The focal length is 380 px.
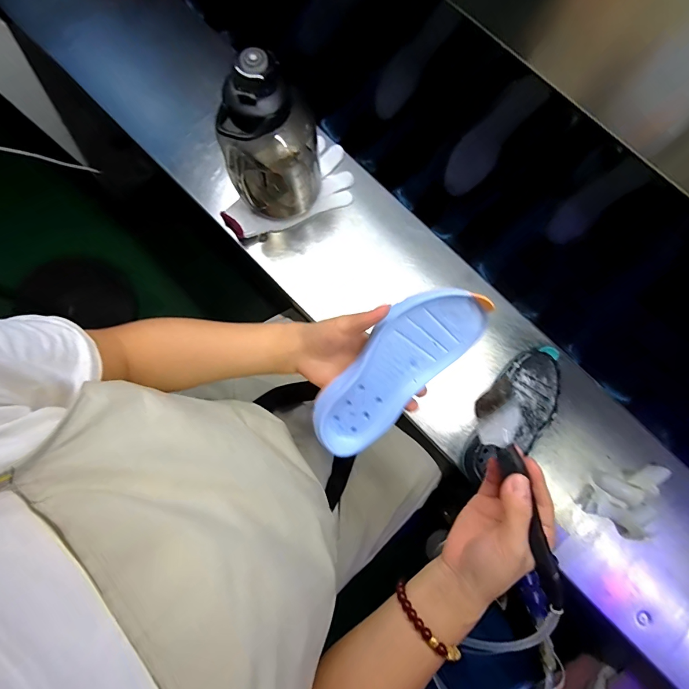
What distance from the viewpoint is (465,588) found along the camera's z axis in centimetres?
29.4

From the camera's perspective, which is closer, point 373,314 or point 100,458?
point 100,458

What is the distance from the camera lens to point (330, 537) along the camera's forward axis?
1.077 feet

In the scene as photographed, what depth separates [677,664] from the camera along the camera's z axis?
52.0 cm

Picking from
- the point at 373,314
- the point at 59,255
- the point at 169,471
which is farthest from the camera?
the point at 59,255

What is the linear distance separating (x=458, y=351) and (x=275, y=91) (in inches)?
13.75

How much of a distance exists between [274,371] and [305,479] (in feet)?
0.36

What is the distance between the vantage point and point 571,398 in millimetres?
573

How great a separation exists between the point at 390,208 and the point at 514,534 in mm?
504

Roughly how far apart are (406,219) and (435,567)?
0.49 metres

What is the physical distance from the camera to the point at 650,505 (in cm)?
52.7

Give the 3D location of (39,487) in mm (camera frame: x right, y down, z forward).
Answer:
(-136, 64, 168)

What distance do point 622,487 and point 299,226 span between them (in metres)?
0.61

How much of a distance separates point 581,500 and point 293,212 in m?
0.62

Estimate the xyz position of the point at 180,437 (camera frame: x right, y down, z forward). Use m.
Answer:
(-0.107, 0.061, 0.246)

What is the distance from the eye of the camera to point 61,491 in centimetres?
17.4

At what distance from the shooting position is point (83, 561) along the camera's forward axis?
0.540 ft

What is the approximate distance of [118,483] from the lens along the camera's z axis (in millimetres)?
196

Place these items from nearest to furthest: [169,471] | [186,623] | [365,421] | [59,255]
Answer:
[186,623], [169,471], [365,421], [59,255]

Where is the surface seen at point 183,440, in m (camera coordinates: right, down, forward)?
(-0.105, 0.063, 0.246)

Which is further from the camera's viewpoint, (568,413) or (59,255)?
(59,255)

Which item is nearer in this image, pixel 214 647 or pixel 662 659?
pixel 214 647

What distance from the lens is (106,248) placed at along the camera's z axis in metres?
1.33
